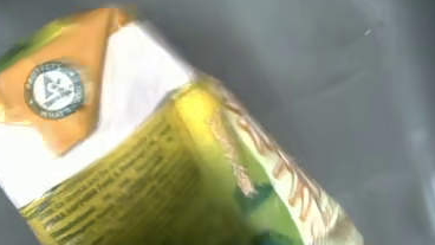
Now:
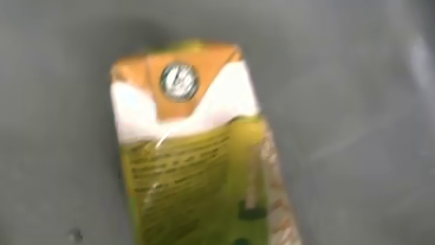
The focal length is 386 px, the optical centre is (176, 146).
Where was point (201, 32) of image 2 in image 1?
hidden
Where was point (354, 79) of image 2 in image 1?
[356, 218]
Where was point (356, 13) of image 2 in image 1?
[368, 144]
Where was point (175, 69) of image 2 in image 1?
moved
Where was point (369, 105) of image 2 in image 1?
out of view
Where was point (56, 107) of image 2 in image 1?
out of view
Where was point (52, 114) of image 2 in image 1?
out of view
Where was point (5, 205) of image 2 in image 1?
out of view
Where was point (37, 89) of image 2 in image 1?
out of view
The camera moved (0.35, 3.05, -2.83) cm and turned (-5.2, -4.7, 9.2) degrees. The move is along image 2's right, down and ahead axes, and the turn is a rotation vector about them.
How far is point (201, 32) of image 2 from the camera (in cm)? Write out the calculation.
Same point in image 1: hidden, so can't triangulate
Depth by eye ≈ 15.6 cm
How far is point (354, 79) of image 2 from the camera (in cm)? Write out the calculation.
Same point in image 1: (356, 218)
Lens distortion: small
Corrected for the turn = (356, 218) rotated by (5.2, 4.7, -9.2) degrees = (401, 152)
Shift in y = 152 - 79 = 73 px
Pixels from centre = 152 - 146 = 6 px
Depth = (focal length × move down - pixels from centre × move ahead) / shift = (386 × 3.05 - 6 × (-2.83)) / 73 = (1177.3 - (-16.98)) / 73 = 1194.28 / 73 = 16.4 cm
